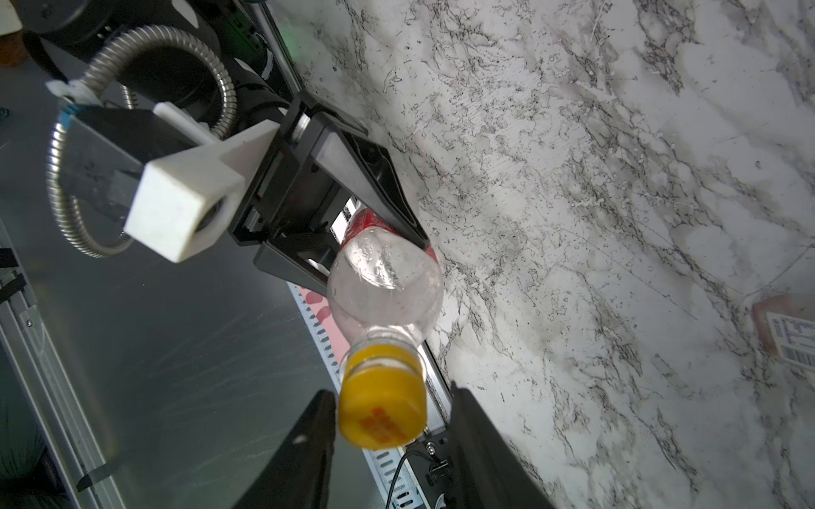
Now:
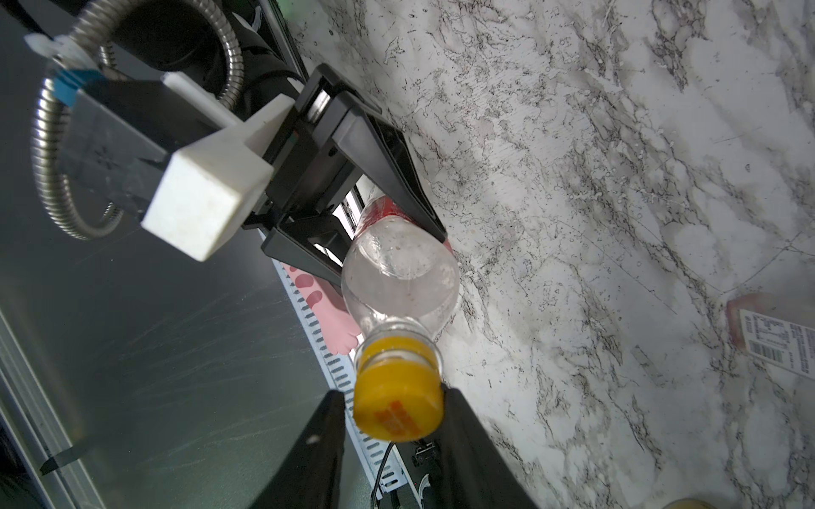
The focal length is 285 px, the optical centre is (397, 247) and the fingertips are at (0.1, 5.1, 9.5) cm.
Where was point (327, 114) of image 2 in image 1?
[306, 133]
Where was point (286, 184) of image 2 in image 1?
[275, 200]
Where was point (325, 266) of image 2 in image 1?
[316, 280]
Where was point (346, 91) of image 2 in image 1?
[322, 112]
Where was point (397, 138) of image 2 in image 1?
[379, 153]
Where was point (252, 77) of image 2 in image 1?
[247, 109]
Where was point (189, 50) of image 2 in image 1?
[191, 89]
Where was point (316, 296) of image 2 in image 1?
[325, 312]
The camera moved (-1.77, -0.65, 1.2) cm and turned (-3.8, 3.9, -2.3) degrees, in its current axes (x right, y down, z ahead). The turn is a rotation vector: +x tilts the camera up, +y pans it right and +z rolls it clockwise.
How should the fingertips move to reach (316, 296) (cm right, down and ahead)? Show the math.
Same point in image 1: (325, 312)
Lens distortion: small
Corrected for the turn = (325, 312) rotated by (3.8, -3.9, 2.3) degrees = (303, 290)
Disparity in x = 303 - 316 = -13 px
Pixels from centre = 303 - 397 = -94 px
Depth = (focal length * move right - pixels from centre * move ahead) / disparity = (285 * (-1.77) - (-94) * 1.2) / (-13) = (-504.45 - (-112.8)) / (-13) = -391.65 / (-13) = 30.1 cm
Right of the camera ~ -8.5 cm
Down from the camera ~ 4.9 cm
Offset = (right, down, depth) - fingertips = (-8.5, 4.9, 30.1) - (0.1, 5.1, 9.5) = (-8.6, -0.2, 20.6) cm
If I closed now, would that point be between the fingertips? no
